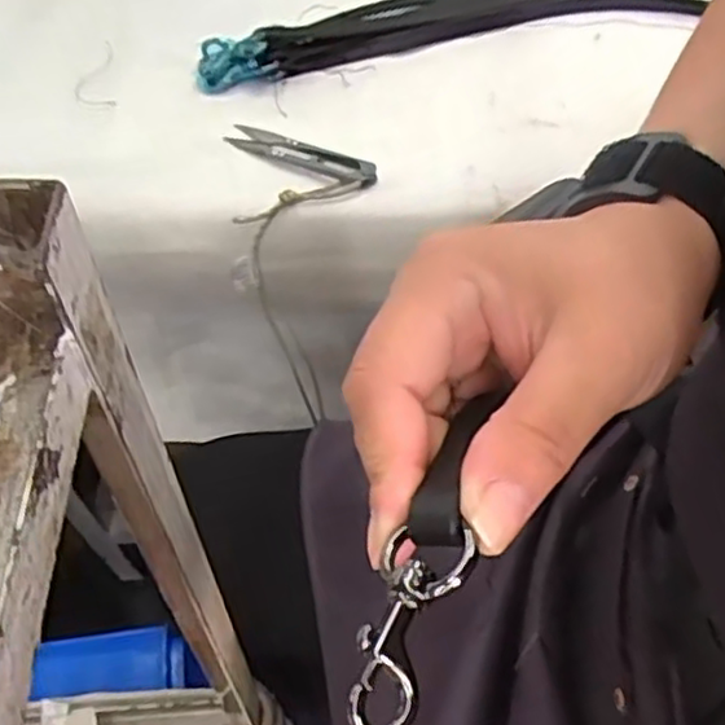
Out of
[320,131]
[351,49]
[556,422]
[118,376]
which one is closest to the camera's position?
[556,422]

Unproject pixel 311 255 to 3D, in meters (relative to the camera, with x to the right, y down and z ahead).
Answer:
(-0.032, -0.067, 0.528)

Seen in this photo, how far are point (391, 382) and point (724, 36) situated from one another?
0.725ft

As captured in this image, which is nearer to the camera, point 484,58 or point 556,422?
point 556,422

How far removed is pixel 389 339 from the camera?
0.662 ft

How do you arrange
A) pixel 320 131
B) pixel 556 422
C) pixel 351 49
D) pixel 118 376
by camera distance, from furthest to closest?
pixel 351 49 > pixel 320 131 > pixel 118 376 > pixel 556 422

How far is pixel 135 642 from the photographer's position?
2.256ft

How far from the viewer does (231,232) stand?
51.7cm

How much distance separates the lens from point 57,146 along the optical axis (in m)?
0.543

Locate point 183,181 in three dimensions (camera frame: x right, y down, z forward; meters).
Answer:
(-0.112, -0.113, 0.531)

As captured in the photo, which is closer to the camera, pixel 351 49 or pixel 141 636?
pixel 351 49

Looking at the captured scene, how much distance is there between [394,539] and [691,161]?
148mm

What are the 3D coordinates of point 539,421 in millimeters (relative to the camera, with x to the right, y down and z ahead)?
(41, 14, 190)

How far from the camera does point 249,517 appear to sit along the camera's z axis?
59.9cm

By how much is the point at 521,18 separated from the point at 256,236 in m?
0.271

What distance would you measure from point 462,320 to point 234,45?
446mm

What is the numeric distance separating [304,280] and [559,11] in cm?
28.8

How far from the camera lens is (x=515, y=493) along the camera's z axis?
188 millimetres

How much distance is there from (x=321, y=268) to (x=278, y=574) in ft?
0.745

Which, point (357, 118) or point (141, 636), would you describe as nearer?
point (357, 118)

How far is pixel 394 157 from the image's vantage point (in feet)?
1.728

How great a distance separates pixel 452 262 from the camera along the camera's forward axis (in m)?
0.211

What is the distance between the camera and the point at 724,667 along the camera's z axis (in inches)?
10.69
